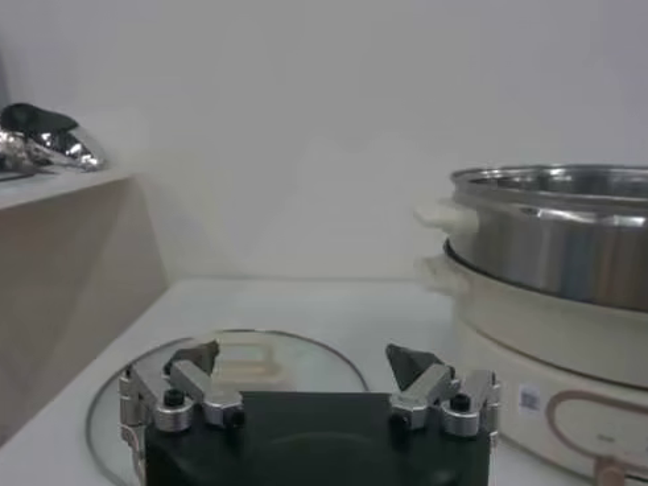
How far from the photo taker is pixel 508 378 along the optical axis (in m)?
0.363

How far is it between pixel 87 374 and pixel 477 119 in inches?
26.71

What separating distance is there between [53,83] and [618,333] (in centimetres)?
88.7

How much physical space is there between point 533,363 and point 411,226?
0.440 metres

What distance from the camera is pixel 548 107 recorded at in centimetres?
71.6

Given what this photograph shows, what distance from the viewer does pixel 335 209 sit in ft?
2.522

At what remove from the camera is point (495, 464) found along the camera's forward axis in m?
0.370

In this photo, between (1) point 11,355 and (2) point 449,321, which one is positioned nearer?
(2) point 449,321

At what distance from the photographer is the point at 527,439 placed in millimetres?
359

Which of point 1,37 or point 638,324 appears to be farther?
point 1,37

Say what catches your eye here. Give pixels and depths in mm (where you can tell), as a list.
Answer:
- cover (239, 363)
- steamer (583, 244): 300 mm

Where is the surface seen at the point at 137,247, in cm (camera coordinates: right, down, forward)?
(-35.7, 0.9, 80.4)

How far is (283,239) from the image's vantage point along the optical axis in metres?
0.785

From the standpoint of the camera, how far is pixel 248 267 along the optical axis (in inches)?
31.44

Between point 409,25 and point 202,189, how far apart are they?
43.9 centimetres

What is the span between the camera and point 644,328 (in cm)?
29.1

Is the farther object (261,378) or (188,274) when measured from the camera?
(188,274)

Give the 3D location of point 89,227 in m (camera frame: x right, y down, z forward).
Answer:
(-0.454, -0.029, 0.801)
